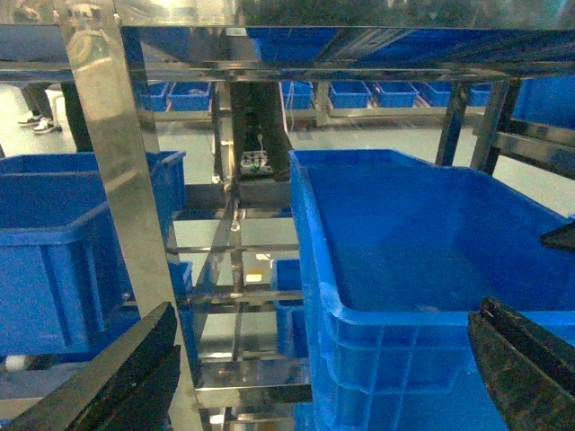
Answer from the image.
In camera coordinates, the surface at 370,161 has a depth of 101.9 centimeters.
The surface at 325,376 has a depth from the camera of 32.1 centimeters.
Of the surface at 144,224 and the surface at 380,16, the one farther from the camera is the surface at 144,224.
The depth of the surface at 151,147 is 27.8 centimeters.
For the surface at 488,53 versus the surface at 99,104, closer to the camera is the surface at 99,104.
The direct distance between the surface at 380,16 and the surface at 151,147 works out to 18.6 centimeters.
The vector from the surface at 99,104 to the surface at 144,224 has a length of 9.6 centimeters.
